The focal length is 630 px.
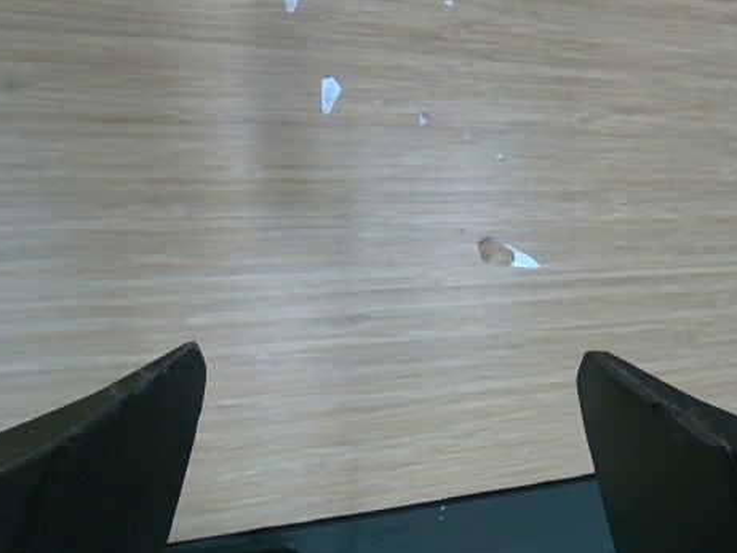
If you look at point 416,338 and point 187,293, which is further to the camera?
point 416,338

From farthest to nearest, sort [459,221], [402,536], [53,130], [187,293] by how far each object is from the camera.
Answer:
[402,536]
[459,221]
[187,293]
[53,130]

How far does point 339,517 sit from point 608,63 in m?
0.284

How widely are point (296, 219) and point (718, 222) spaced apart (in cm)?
25.3

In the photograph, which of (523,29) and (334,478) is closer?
(523,29)

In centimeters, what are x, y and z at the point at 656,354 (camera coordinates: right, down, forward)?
(17.8, 4.8, 37.5)

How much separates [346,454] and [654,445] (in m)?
0.251

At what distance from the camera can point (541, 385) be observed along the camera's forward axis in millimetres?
359

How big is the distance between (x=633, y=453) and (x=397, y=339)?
21.8 centimetres

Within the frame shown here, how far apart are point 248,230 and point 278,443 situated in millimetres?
111

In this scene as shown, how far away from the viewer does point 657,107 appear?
0.334 metres

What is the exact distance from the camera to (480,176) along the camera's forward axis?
317mm

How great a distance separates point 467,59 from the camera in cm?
30.1

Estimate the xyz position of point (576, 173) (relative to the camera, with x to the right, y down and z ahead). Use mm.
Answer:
(112, -55, 331)

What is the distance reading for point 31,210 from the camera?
0.884ft

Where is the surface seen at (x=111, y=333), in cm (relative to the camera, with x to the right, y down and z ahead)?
(-11.6, 2.6, 29.0)

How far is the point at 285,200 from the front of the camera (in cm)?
29.6

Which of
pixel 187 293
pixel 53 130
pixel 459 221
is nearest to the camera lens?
pixel 53 130

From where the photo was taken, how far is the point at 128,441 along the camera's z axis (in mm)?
109

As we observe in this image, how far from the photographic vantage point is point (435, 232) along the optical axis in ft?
1.045

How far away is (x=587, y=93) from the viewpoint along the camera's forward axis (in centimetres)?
32.1

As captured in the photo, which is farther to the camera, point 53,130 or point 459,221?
point 459,221

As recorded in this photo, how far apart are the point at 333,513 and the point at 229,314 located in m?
0.128
